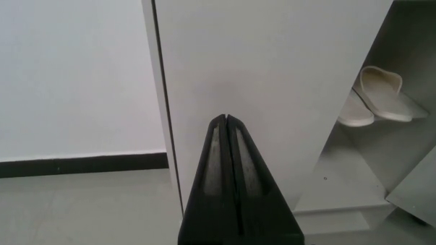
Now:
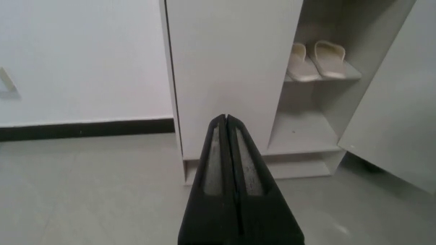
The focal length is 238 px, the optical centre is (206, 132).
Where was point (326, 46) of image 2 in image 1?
[376, 72]
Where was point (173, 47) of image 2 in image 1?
[164, 93]
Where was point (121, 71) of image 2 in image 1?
[103, 99]
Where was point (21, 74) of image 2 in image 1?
out of view
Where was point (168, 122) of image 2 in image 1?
[163, 157]
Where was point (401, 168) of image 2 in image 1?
out of view
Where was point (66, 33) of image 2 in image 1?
[27, 54]
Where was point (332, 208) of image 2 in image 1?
out of view
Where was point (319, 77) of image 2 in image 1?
[374, 119]
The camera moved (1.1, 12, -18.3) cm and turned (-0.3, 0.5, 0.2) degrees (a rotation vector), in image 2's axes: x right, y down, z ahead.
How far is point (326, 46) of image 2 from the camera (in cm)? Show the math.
Same point in image 1: (376, 72)
Lens distortion: small
Corrected for the turn = (376, 72) rotated by (0.3, -0.5, -0.2) degrees = (373, 70)
Parallax in x = 373 - 326 = 47 px
Pixels from centre = 373 - 206 = 167 px
Depth = (focal length · move right - pixels from centre · move ahead) / parallax = (238 · 1.1 - 167 · (-18.3)) / 47 = (261.8 - (-3056.1)) / 47 = 3317.9 / 47 = 70.6 cm
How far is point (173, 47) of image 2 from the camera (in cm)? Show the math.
Same point in image 1: (164, 93)
Lens distortion: small
Corrected for the turn = (164, 93) rotated by (0.3, -0.5, -0.2) degrees = (162, 92)
Parallax in y = 92 - 47 = 45 px
Pixels from centre = 92 - 132 = -40 px
Depth = (focal length · move down - pixels from centre · move ahead) / parallax = (238 · 12 - (-40) · (-18.3)) / 45 = (2856 - 732) / 45 = 2124 / 45 = 47.2 cm
